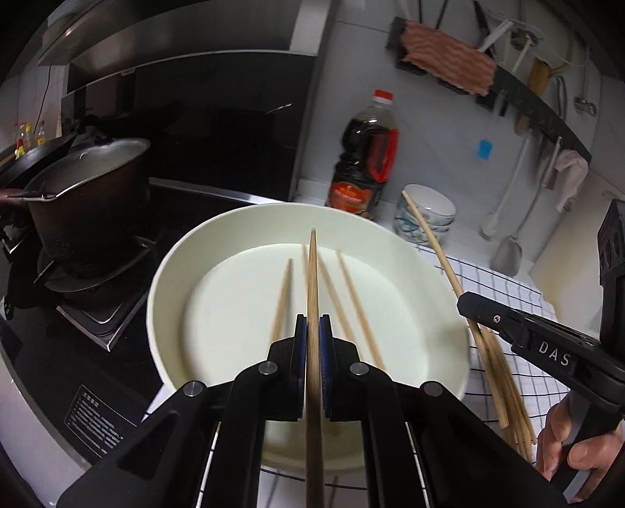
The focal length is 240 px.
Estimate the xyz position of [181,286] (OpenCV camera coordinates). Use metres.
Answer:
(-0.126, 0.024, 0.205)

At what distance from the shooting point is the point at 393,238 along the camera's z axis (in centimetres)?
28.9

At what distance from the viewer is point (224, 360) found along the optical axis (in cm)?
18.3

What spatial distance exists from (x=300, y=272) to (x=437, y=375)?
0.629ft

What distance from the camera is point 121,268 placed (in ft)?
0.655

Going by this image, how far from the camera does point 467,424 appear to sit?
0.047 meters

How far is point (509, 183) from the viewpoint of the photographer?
397 mm

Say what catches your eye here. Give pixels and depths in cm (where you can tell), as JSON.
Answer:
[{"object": "black gas hob", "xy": [93, 312]}, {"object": "steel range hood", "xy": [175, 35]}, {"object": "pink striped cloth", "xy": [445, 58]}, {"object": "dark lidded cooking pot", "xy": [86, 187]}, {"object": "black wall rail", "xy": [504, 90]}, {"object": "white plate", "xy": [242, 231], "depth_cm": 27.8}]

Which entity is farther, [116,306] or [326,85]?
[326,85]

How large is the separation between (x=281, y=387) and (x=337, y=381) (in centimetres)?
1.9

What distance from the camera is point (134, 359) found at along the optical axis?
176 millimetres

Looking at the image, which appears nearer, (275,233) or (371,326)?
(371,326)

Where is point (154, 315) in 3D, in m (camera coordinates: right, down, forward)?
(-0.113, 0.038, 0.140)

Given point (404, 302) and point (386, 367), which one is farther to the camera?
point (404, 302)

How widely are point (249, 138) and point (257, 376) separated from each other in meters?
0.420

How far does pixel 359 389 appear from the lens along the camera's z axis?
0.234 feet

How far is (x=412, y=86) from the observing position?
1.121 ft

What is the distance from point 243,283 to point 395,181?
0.385m
